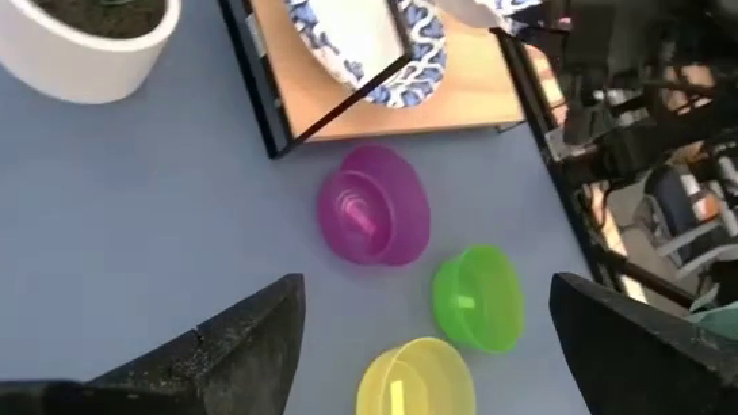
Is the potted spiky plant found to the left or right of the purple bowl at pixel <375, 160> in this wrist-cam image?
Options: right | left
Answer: left
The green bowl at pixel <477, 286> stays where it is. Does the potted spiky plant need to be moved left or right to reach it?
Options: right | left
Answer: right
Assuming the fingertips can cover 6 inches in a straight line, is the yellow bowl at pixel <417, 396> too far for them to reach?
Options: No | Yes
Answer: Yes
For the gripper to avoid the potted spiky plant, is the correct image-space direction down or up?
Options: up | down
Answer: down
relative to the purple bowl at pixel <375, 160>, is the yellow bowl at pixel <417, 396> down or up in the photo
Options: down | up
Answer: down
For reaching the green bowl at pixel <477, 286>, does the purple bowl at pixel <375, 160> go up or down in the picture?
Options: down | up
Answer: down
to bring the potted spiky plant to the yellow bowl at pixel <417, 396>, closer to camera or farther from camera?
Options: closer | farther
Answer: farther
